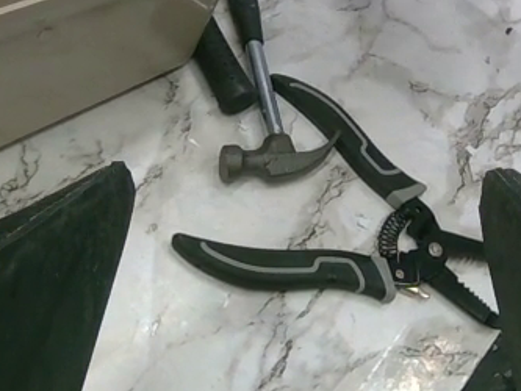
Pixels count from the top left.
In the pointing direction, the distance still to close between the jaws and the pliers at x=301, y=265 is 0.042 meters.
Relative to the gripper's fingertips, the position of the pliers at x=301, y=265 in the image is lower.
